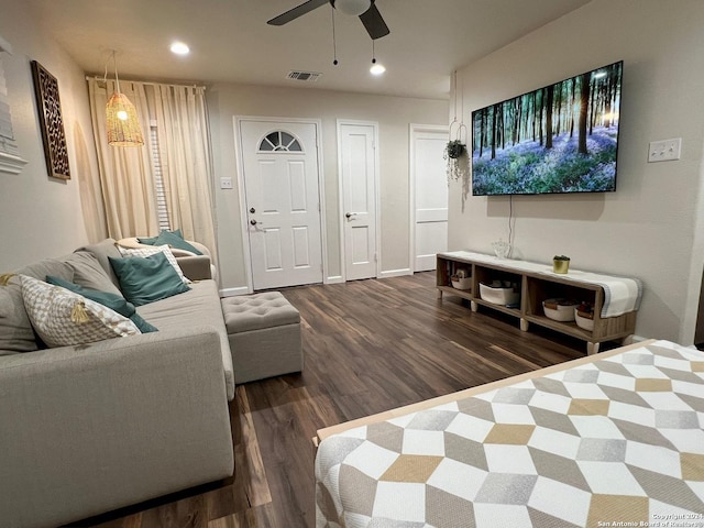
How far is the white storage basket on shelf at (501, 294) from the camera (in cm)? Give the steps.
Endpoints: (479, 292), (519, 295)
Real size ≈ 36.3 cm
Size in pixels = sqrt((519 - 479)^2 + (295 - 292)^2) = 40 px
Focal length ≈ 370 px
Depth = focal length * real size / size in pixels = 370 * 36.3 / 40 = 335.8 cm
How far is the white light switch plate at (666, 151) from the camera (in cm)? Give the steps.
Endpoints: (647, 152), (681, 148)
Real size ≈ 21.2 cm
Size in pixels = sqrt((681 - 647)^2 + (152 - 148)^2) = 34 px
Depth = focal length * real size / size in pixels = 370 * 21.2 / 34 = 230.7 cm
